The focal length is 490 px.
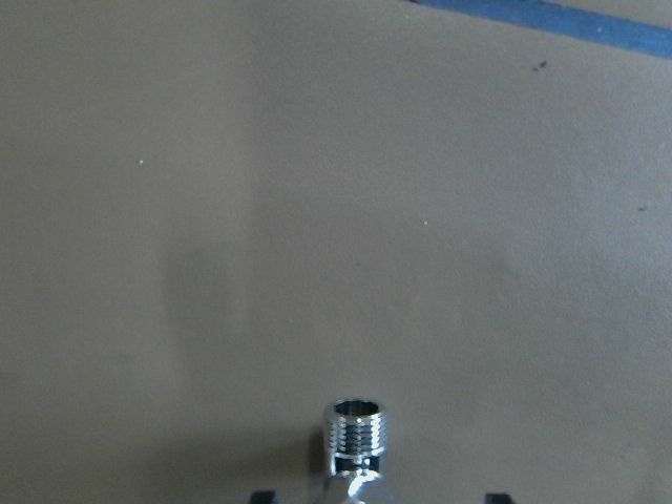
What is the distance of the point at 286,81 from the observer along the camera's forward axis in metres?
0.176

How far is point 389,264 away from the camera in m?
0.181

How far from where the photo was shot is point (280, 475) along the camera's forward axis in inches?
7.32

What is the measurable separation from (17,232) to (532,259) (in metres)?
0.192

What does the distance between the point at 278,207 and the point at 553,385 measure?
12.4 cm

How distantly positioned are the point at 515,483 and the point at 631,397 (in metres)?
0.055

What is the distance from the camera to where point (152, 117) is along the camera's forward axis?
17.7cm

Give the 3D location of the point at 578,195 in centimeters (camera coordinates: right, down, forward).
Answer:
(8.9, -2.0, 17.9)

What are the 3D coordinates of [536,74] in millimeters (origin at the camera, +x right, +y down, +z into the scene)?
(72, -64, 176)

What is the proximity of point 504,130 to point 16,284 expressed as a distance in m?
0.189

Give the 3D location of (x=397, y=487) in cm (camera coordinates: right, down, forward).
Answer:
(2.3, 9.1, 18.7)

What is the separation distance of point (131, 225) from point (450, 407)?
138 millimetres

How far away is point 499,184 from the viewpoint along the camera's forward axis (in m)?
0.179

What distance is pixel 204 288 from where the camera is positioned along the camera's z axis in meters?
0.181

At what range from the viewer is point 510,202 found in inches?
7.06

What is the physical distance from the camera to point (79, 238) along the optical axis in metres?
0.179

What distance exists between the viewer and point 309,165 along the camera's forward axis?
17.8 centimetres

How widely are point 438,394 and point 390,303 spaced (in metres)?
0.039
